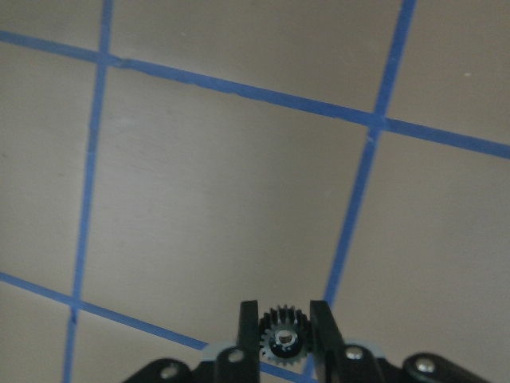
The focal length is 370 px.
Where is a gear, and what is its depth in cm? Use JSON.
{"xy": [284, 326], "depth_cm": 13.7}
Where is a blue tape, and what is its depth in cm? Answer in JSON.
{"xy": [14, 39], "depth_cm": 34.0}
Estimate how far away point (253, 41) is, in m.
0.30
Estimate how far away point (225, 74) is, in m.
0.31
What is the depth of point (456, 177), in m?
0.29
